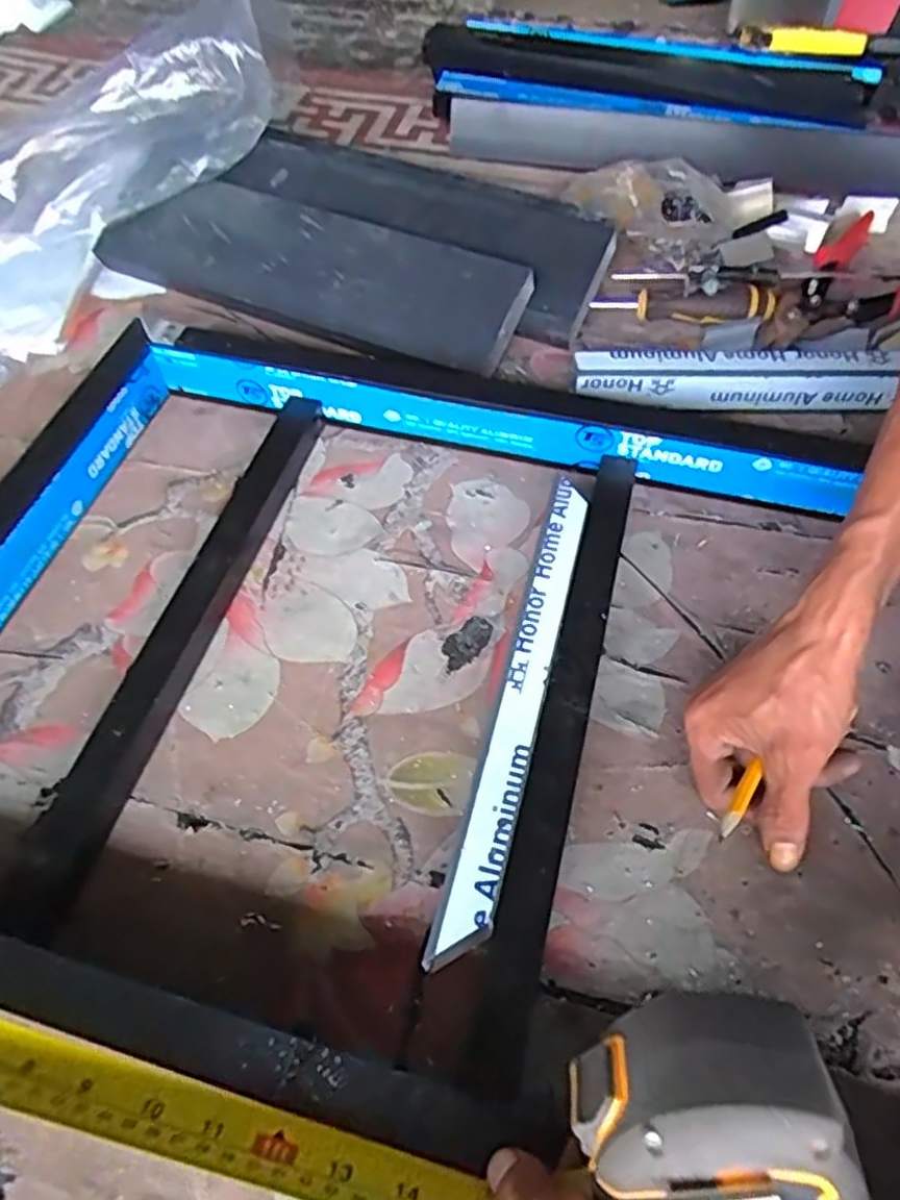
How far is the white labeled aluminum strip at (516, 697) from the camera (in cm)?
40.0
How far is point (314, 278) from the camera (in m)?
0.606
